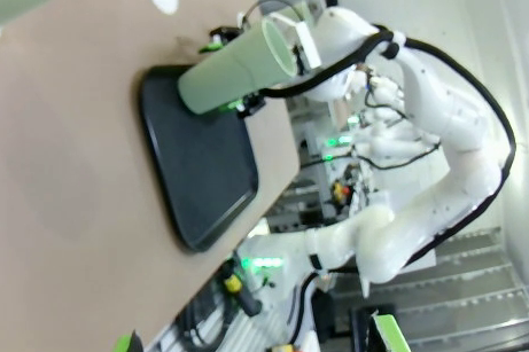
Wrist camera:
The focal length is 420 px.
What does the cup @ (x=256, y=62) measure lengthwise?

17.4 cm

What gripper opening do I need for the cup @ (x=256, y=62)?

7.3 cm

